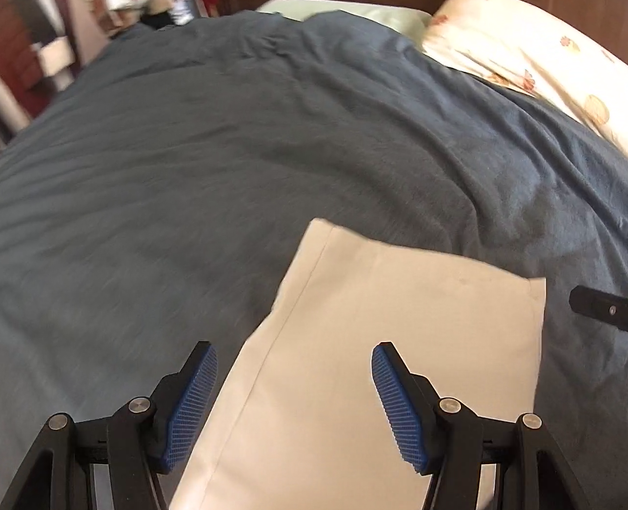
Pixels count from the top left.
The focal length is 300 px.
Let me know the depth of the pants at (338, 370). Reply in plain English. Somewhere near 19.2 cm.
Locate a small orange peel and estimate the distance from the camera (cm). I don't see the small orange peel anywhere in the frame.
Give the depth of the surface at (521, 398) relative to the camera. Reply in plain English. About 16.9 cm from the camera.
